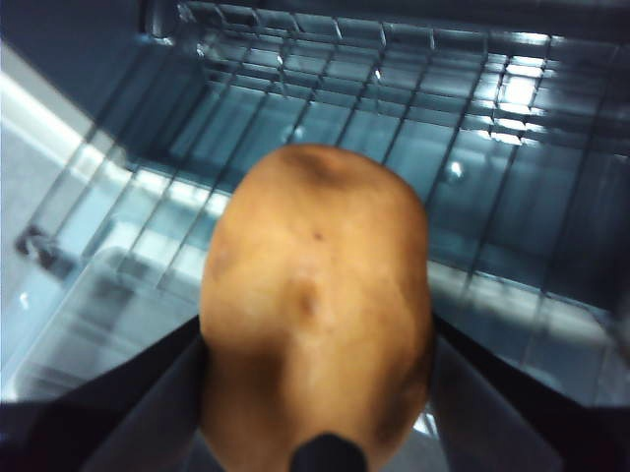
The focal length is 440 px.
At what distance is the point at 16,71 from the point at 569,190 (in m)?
0.27

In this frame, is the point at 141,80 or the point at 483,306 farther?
the point at 141,80

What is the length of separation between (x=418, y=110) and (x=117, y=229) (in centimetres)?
20.0

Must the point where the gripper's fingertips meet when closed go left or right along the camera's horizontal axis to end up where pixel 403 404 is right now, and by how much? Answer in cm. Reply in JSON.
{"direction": "right", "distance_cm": 1.8}

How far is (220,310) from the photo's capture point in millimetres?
96

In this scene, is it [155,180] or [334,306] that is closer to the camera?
[334,306]

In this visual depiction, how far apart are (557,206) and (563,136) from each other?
41 millimetres

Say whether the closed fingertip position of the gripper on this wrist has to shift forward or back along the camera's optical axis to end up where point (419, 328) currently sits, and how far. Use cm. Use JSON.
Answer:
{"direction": "back", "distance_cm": 3.5}

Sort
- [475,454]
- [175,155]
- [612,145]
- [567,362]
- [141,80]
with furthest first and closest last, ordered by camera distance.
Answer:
[175,155] → [141,80] → [612,145] → [567,362] → [475,454]

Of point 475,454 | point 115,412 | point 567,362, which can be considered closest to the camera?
point 115,412

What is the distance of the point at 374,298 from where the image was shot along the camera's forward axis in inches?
3.59

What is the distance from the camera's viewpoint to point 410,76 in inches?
10.07

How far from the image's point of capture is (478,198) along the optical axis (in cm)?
23.7

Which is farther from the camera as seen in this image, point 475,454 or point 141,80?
point 141,80

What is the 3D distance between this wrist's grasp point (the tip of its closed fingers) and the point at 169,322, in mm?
172

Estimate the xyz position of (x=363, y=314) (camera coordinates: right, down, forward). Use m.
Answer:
(0.008, 0.016, 0.090)

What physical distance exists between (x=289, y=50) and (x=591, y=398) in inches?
9.59

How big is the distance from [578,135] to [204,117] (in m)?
0.22

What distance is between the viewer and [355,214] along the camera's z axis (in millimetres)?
94

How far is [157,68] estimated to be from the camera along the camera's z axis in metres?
0.27

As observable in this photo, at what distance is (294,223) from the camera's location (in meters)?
0.09

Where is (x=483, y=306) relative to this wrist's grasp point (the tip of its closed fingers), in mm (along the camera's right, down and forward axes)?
(80, 10, 87)

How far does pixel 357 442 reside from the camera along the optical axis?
8.9 centimetres

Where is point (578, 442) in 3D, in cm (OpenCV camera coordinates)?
(3.8, 3.1, 6.6)

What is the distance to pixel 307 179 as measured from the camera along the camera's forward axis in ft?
0.32

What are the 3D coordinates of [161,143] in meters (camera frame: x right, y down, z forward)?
(-0.100, -0.057, 0.276)

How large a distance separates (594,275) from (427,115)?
12.3 centimetres
